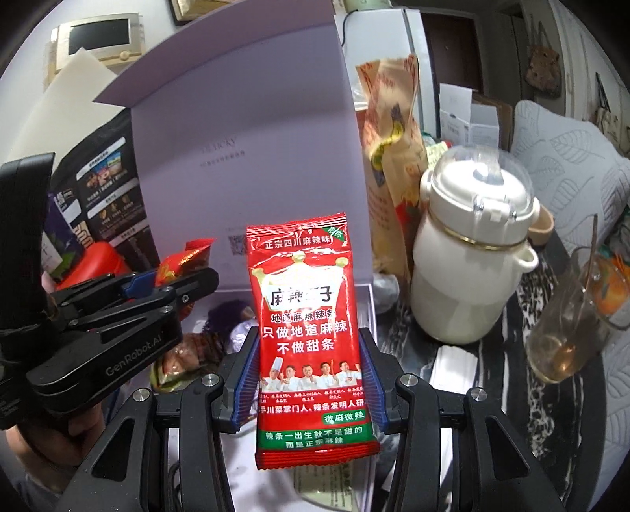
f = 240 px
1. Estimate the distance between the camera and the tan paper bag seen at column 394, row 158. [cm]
14.8
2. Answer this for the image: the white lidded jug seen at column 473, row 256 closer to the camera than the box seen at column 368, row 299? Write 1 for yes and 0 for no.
1
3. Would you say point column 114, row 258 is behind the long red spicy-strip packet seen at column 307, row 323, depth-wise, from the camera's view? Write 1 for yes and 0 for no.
1
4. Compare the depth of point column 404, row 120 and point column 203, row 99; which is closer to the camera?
point column 404, row 120
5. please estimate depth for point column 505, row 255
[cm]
11.5
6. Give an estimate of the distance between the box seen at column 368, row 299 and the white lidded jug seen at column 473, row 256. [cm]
9.4
